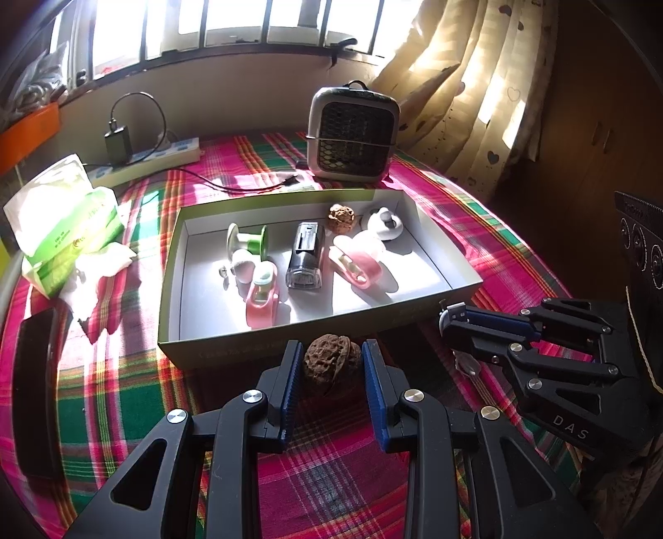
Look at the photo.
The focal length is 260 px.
### Distance of pixel <376, 130> from the lens? Give it in m. Tell me briefly.
About 0.282 m.

### Which object, pixel <237, 187> or pixel <543, 197>, has more distance to the camera? Answer in a sentence.
That's pixel <543, 197>.

### If I'm looking through this camera, how far away is pixel <350, 144>? Give it in m. Tell me briefly.
About 0.294 m from the camera.

### camera to pixel <352, 93> distance pls
Give it in m. Tell me briefly.
Close to 0.251 m.

### Can you see whether pixel <141, 171> or pixel <375, 224> is farther from the camera? Answer in a sentence.
That would be pixel <141, 171>.

### What's the straight distance from pixel <376, 130> over to pixel <350, 144>? Give it in m. Answer in a sentence.
I'd say 0.040 m.

### Distance from pixel <141, 171> to pixel <375, 224>? Give it in m. Answer in a sentence.
That's roughly 0.384 m.

